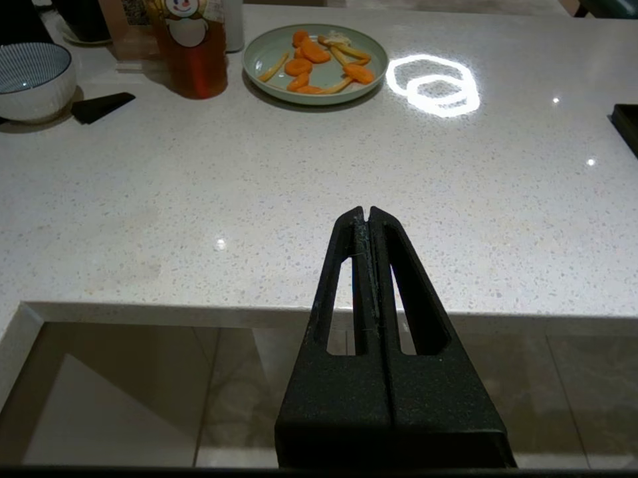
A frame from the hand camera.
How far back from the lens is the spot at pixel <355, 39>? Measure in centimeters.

I'd estimate 64.7 centimeters.

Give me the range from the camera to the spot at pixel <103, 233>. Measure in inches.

Somewhere near 16.5 inches.

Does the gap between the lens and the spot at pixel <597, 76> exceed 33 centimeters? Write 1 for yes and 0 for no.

1

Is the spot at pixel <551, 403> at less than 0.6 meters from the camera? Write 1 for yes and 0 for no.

0

